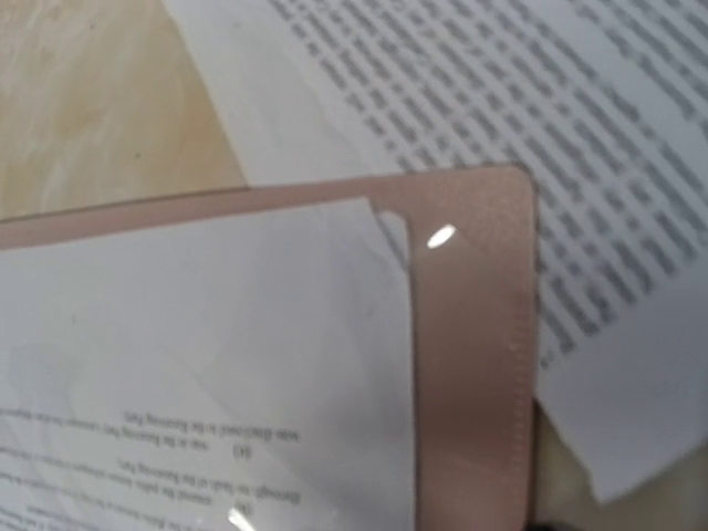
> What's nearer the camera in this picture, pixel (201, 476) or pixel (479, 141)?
Pixel (479, 141).
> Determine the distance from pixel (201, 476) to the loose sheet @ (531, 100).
111 mm.
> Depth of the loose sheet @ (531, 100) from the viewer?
102 mm.
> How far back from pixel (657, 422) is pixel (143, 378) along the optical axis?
54 mm.
